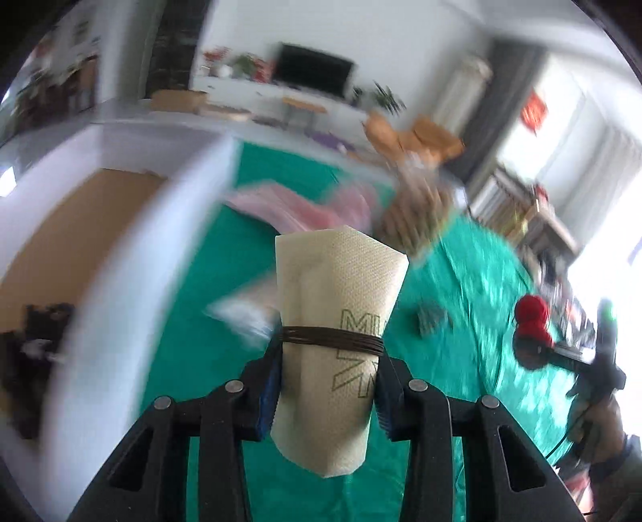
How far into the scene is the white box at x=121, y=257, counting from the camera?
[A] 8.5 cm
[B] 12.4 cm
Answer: B
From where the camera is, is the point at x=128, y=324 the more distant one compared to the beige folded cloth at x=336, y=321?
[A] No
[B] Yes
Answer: B
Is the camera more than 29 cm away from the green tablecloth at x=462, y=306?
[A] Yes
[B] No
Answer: A
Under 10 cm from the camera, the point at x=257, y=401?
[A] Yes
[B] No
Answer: A
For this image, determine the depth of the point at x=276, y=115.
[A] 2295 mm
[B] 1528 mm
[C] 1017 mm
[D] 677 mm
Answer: A
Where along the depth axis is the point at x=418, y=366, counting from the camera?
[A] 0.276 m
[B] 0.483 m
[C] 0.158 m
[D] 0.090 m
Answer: A
